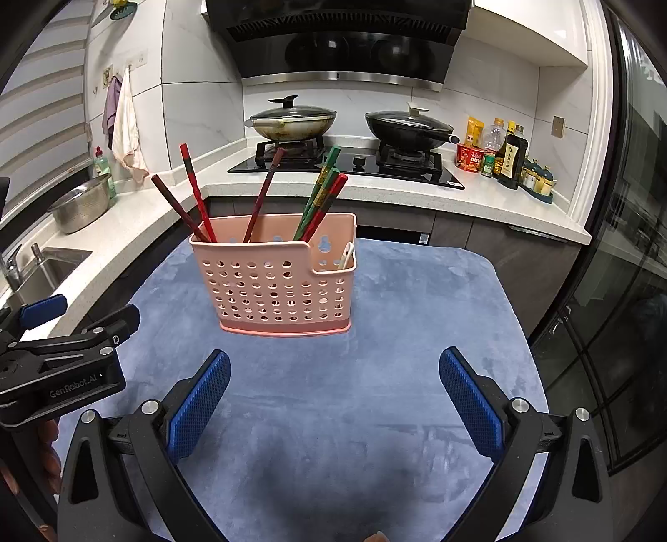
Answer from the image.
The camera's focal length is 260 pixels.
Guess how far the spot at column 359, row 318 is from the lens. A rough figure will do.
36 cm
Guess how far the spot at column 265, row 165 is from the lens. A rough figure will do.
77 cm
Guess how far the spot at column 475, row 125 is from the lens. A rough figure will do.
88 cm
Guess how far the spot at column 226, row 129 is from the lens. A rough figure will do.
91 cm
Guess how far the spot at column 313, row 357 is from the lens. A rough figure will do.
31 cm
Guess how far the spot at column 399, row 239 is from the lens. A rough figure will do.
73 cm
